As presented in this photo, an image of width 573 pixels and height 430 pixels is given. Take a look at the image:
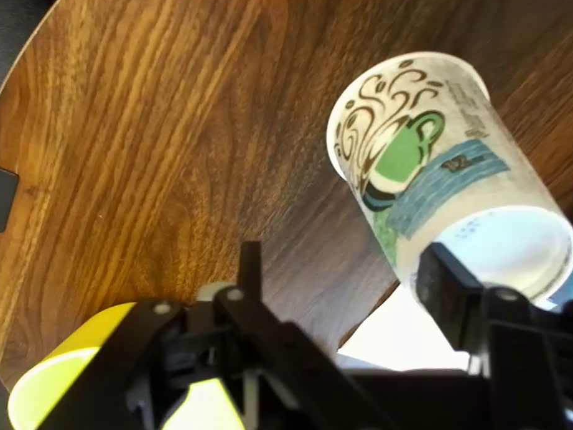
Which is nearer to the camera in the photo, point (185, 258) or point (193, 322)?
point (193, 322)

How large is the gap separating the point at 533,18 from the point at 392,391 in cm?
21.5

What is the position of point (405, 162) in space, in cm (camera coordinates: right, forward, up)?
(4.9, 19.4, 2.2)

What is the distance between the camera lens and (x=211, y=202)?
28.5 cm

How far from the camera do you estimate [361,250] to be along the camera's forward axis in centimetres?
31.9

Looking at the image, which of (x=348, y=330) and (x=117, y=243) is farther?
(x=348, y=330)

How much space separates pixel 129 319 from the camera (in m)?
0.109

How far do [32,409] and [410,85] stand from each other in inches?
12.49

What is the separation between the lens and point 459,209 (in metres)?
0.165

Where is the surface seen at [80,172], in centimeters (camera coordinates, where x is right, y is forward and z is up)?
(-12.3, 26.5, 2.5)

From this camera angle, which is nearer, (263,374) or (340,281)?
(263,374)

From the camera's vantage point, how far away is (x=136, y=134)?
0.831ft

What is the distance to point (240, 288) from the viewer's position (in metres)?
0.126

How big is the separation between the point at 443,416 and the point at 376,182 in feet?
0.426

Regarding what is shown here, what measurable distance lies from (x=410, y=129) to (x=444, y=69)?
50 millimetres

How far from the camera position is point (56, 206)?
0.279 m

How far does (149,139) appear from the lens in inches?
10.06
